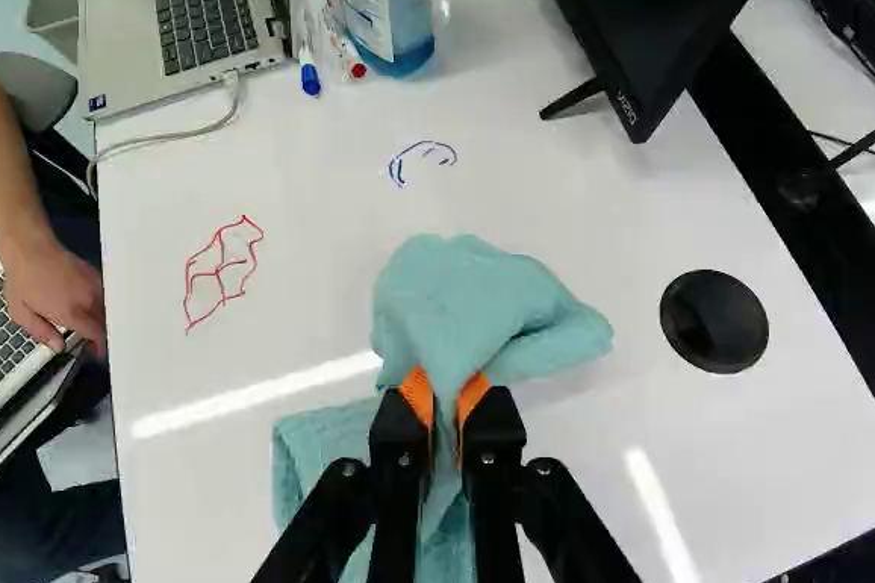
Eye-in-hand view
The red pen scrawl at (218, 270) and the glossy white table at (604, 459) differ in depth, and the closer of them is the glossy white table.
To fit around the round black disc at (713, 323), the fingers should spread 9.2 centimetres.
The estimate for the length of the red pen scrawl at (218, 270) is 9.9 centimetres.
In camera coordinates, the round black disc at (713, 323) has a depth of 30.3 centimetres.
